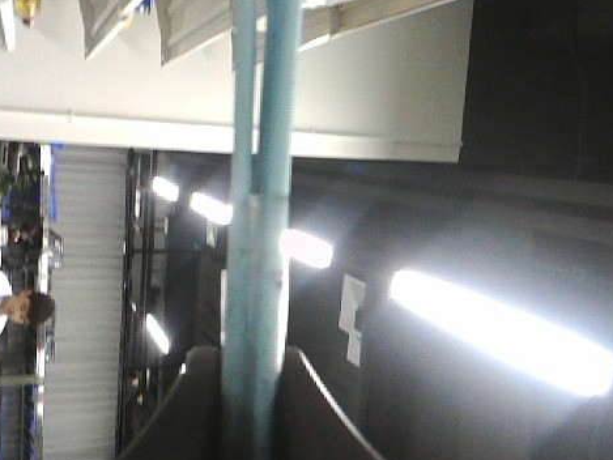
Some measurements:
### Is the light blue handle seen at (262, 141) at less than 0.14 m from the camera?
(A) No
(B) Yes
(B) Yes

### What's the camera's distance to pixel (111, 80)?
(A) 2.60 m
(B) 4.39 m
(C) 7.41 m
(A) 2.60 m

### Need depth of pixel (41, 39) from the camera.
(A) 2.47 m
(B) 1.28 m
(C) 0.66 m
(A) 2.47 m

